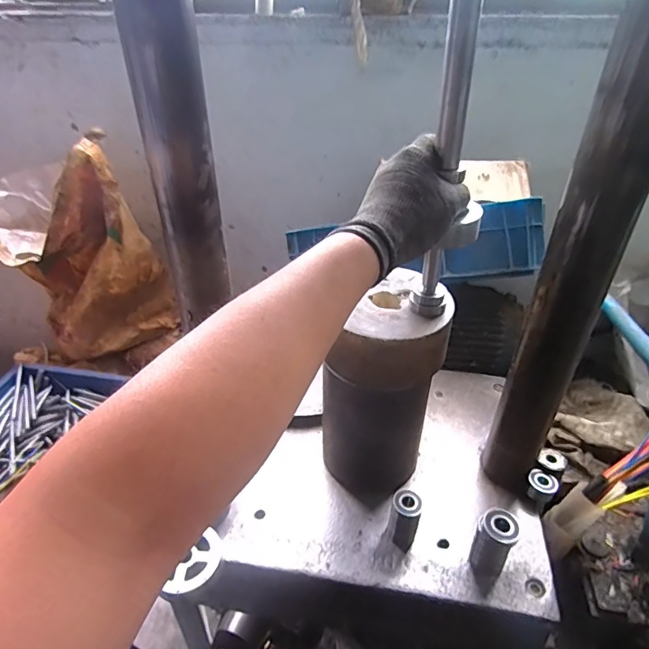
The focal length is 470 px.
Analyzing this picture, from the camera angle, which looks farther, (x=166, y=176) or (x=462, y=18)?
(x=166, y=176)

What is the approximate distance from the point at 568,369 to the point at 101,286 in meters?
0.968

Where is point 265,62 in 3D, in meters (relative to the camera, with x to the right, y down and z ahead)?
(-0.121, -0.531, 0.951)

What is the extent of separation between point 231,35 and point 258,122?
6.70 inches

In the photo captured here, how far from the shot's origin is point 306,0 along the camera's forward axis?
0.982 meters

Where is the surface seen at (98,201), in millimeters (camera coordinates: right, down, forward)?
(-503, -274, 1040)

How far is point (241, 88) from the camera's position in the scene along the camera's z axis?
3.236 feet

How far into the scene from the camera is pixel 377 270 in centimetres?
36.9

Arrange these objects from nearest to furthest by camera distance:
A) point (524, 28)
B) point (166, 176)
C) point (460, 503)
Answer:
point (166, 176)
point (460, 503)
point (524, 28)

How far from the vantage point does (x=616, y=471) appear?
61.9 cm

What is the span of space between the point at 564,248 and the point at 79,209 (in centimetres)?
97.8

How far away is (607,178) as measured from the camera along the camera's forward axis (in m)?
0.393

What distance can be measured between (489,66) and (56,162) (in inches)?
39.71

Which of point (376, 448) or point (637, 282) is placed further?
point (637, 282)

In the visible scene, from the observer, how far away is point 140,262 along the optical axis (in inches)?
44.74

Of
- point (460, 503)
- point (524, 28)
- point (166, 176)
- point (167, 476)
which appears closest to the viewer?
point (167, 476)

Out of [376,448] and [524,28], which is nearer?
[376,448]

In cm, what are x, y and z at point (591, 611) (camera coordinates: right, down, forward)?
(33.6, 36.1, 59.0)

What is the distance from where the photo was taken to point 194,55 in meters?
0.412

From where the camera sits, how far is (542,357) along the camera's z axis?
1.678 ft

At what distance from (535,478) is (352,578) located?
0.881 feet

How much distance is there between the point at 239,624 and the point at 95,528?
77.8 cm

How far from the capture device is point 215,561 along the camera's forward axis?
516 millimetres
